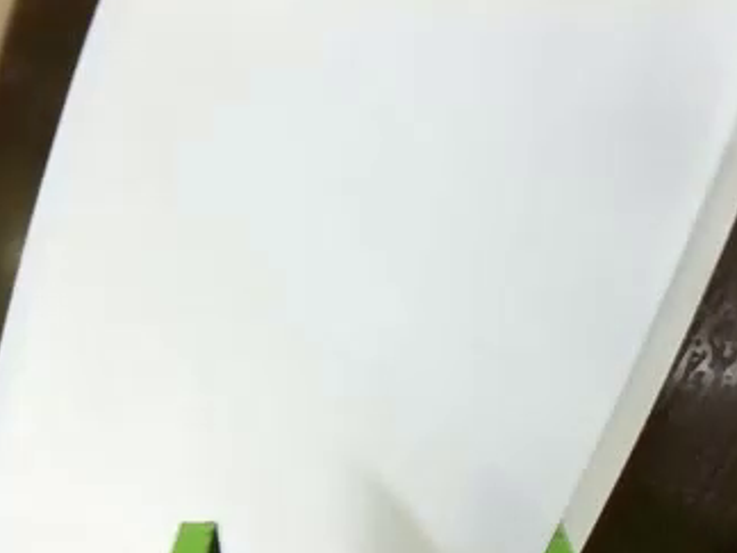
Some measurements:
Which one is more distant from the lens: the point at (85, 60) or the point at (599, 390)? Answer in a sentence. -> Of the point at (85, 60) and the point at (599, 390), the one sitting further away is the point at (85, 60).
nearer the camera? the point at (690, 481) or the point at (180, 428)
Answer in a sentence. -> Between the point at (180, 428) and the point at (690, 481), the nearer to the camera turns out to be the point at (690, 481).
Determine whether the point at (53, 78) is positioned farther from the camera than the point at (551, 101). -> yes
